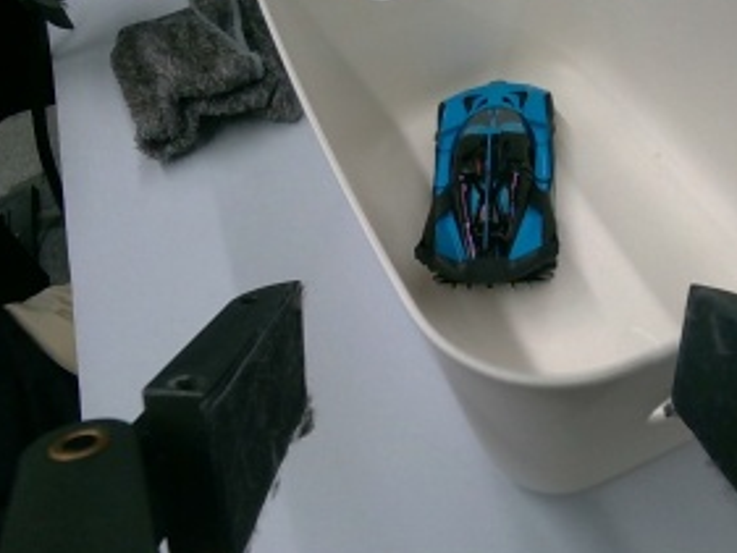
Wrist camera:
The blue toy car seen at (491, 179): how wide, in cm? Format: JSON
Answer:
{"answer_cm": 6}
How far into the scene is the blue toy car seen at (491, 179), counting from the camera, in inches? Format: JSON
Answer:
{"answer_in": 11}
